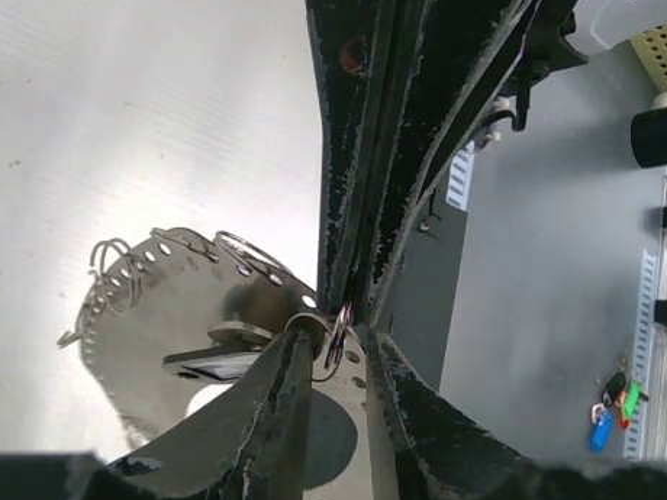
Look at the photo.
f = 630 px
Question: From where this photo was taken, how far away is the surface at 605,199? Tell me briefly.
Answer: 70.9cm, roughly.

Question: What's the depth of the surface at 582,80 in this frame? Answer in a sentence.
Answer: The depth is 69.3cm.

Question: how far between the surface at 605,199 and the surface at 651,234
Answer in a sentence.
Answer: The distance is about 11.9cm.

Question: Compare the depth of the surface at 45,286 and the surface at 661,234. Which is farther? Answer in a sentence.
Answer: My answer is the surface at 661,234.

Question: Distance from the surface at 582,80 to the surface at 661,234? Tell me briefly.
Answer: Roughly 24.5cm.

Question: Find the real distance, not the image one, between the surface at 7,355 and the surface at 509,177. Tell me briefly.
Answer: About 45.0cm.

